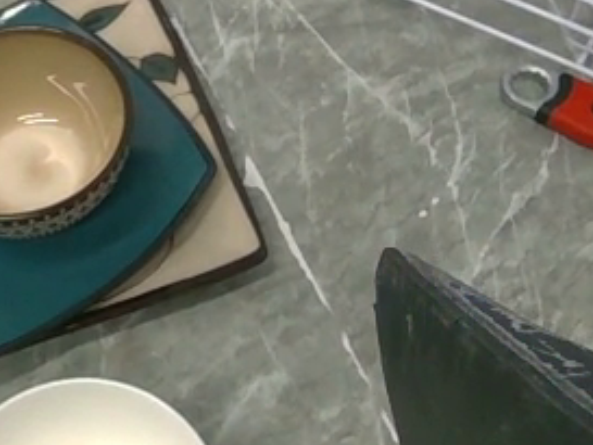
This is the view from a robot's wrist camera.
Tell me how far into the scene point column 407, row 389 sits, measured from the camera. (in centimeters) 13.7cm
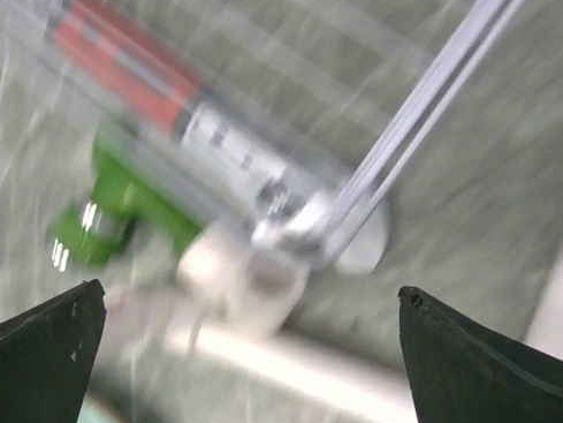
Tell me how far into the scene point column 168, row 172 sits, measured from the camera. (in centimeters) 27.9cm
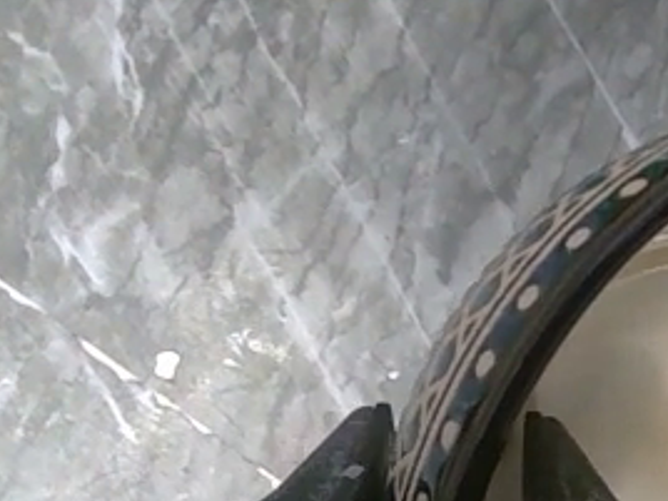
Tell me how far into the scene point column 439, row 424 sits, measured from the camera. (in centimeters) 10.9cm
